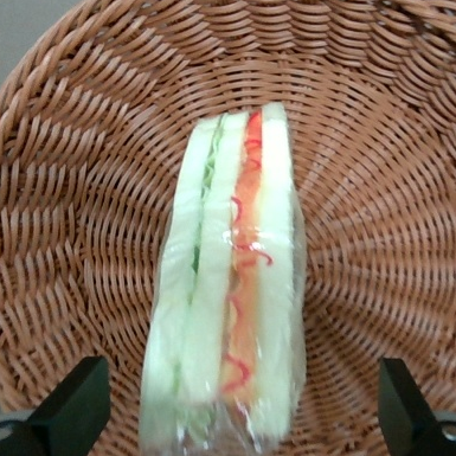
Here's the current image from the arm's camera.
What left-right shift would put the TCP in line with the sandwich at (x=232, y=283) in millimetres?
Left 5mm
how far up or down should you move the gripper, in its own frame, to line up on the sandwich at (x=232, y=283) in millimetres?
Up 30mm
how far till the fingertips are even with the basket at (x=432, y=165)
Use millimetres.
90mm
To grab the basket at (x=432, y=165), do I steer left or right?
Right
